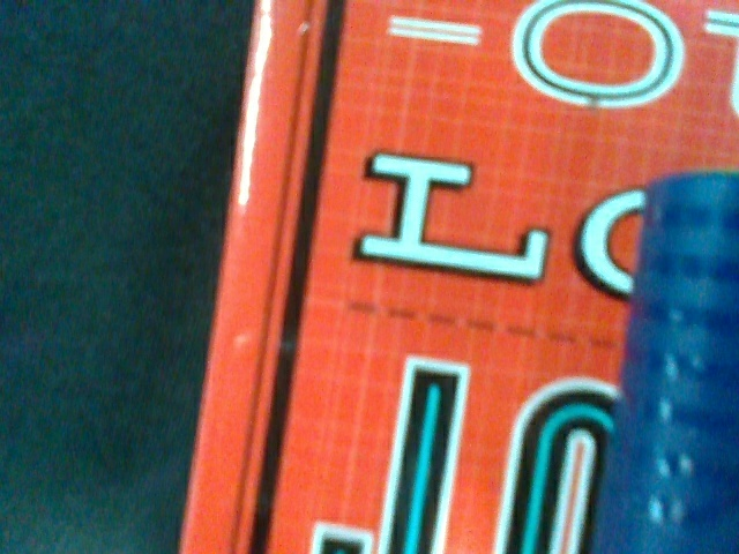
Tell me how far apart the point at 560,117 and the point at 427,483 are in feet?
0.123

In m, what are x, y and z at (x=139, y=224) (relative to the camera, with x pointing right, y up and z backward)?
(-0.026, 0.006, -0.078)

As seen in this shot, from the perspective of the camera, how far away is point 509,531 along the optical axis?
0.225ft

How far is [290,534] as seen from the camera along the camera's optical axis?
0.070m

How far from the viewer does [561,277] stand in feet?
0.222

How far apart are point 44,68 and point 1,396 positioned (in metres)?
0.037

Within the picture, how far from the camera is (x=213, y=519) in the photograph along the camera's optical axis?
7.1cm

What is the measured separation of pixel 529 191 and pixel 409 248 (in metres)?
0.013

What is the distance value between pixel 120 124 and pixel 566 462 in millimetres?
59

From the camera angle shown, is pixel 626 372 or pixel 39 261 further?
pixel 39 261

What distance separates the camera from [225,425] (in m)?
0.070

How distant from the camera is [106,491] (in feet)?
0.261

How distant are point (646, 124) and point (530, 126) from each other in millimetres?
11

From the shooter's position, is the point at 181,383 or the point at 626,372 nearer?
the point at 626,372

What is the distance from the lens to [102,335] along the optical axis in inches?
3.11

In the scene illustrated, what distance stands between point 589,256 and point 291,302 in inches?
1.15

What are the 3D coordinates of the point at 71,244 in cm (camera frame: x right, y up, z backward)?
(-3.3, 0.4, -7.8)

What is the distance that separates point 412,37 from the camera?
67 millimetres

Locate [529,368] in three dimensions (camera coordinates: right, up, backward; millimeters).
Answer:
(15, -9, -68)

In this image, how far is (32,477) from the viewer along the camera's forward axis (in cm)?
8.0
